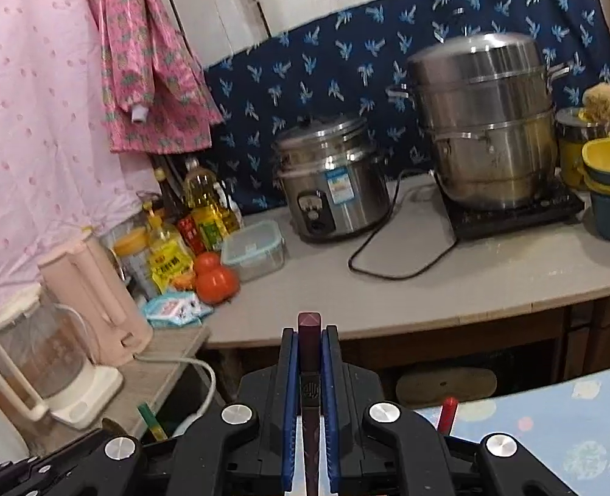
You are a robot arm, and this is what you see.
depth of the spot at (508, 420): 0.36 metres
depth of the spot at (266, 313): 0.71 metres
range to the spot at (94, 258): 0.56 metres
